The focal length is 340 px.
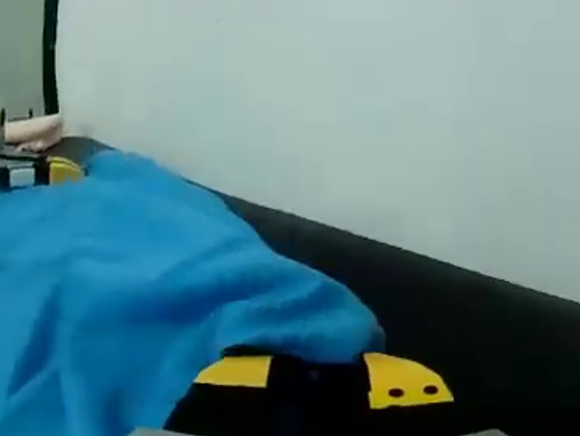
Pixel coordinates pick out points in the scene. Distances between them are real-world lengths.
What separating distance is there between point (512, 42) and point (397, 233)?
0.140m

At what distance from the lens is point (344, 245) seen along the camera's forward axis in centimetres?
21.9

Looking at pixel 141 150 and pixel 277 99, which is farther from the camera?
pixel 141 150

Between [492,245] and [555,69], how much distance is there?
10.7 cm

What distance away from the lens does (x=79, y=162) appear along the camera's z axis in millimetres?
454

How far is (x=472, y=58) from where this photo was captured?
5.73 inches

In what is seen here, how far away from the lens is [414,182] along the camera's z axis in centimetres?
19.6

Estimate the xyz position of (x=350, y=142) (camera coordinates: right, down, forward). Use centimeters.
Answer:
(4.0, -5.0, 21.8)

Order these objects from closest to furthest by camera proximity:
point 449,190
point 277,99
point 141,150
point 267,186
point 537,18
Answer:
point 537,18 → point 449,190 → point 277,99 → point 267,186 → point 141,150

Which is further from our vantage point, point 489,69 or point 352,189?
point 352,189

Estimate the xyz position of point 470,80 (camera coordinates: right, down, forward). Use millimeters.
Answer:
(95, -73, 151)

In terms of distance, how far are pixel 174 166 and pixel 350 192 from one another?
248mm

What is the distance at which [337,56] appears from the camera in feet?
0.659

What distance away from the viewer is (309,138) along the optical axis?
0.241 meters

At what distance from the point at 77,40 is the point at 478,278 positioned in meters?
0.840

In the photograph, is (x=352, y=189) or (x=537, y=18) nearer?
(x=537, y=18)

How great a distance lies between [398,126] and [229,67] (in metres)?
0.165

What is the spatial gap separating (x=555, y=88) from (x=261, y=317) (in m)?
0.172

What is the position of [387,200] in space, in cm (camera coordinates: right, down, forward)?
(6.3, -1.1, 21.4)

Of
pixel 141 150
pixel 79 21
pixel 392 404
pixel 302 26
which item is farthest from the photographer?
pixel 79 21

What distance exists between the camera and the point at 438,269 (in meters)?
0.188

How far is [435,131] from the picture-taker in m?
0.176

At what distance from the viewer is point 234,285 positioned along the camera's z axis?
0.131m
